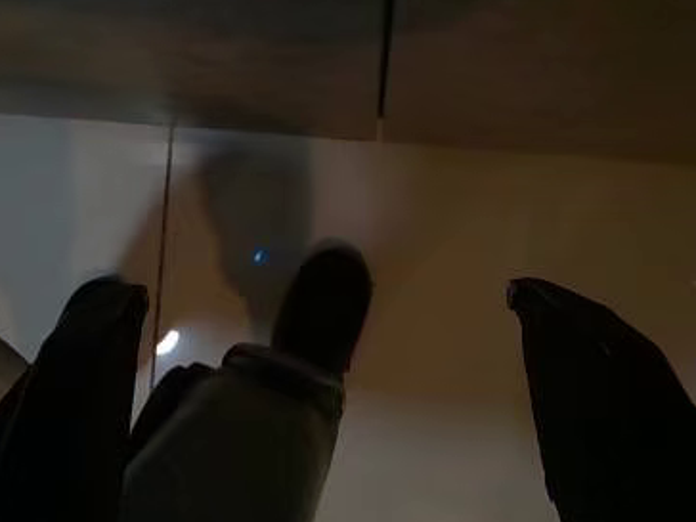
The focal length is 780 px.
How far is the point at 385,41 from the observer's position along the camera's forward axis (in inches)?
9.88

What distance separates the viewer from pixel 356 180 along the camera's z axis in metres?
0.640

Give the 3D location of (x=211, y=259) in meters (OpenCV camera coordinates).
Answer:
(-0.117, -0.004, 0.653)

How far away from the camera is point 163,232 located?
2.136ft

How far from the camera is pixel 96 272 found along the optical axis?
0.656 meters

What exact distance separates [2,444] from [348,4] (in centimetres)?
16.2

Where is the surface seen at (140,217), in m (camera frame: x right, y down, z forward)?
(-0.179, -0.040, 0.650)

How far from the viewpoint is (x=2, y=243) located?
657 mm

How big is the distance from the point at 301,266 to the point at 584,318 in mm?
552

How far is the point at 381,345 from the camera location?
2.146 ft

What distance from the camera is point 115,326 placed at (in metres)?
0.095

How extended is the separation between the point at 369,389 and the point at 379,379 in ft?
0.037

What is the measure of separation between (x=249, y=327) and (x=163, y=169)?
15.5 cm

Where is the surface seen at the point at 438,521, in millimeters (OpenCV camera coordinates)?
(74, 213, 668)

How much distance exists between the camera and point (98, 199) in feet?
2.134

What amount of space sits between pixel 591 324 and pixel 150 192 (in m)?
0.588

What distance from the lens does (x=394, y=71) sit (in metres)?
0.299

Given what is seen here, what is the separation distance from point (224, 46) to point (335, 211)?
0.348 m
